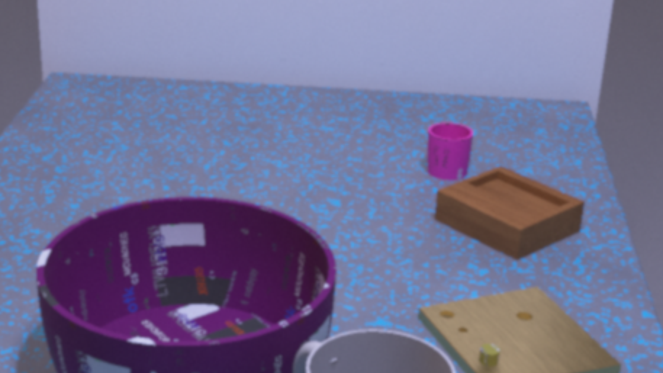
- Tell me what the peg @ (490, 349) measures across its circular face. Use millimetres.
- 12 mm
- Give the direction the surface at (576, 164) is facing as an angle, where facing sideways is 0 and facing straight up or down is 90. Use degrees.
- 90°
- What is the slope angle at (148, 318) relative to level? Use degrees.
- 0°
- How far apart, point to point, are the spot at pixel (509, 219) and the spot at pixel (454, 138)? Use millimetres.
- 152 mm
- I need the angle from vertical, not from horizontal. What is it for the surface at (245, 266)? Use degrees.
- 10°
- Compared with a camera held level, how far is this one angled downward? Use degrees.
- 26°
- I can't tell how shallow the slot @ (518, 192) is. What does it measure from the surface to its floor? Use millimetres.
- 7 mm
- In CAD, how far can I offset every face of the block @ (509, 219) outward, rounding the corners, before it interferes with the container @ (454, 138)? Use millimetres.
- 36 mm
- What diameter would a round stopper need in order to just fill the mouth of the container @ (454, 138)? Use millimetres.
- 32 mm
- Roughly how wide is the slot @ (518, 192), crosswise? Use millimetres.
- 36 mm
